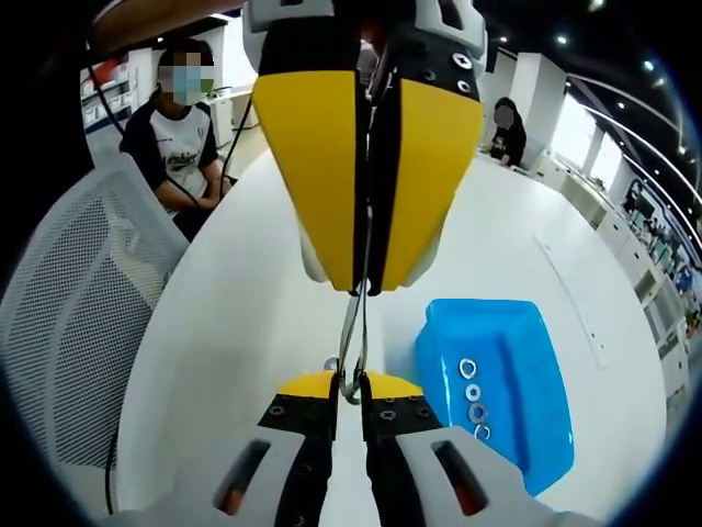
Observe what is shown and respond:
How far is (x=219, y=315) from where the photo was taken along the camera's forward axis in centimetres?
18.6

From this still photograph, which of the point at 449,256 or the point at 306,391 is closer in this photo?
the point at 306,391

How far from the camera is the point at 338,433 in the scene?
0.13 meters

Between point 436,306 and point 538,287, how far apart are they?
23.6cm

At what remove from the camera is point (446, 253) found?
0.28 m

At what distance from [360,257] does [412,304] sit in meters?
0.18

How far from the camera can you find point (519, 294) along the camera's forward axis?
246mm

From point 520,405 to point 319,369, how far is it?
0.613ft

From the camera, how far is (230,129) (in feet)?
8.64

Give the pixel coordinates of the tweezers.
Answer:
(354, 329)

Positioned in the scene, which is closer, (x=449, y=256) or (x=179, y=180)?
(x=449, y=256)

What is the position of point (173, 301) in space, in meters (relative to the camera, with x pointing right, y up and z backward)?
(-0.185, -0.034, -0.185)

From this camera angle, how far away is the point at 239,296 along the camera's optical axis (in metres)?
0.20

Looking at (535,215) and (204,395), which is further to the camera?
(535,215)

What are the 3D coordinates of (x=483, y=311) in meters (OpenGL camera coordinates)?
(0.105, -0.035, -0.166)

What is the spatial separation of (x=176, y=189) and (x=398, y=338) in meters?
0.75

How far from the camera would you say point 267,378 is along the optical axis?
0.512 ft

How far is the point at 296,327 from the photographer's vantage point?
191 millimetres
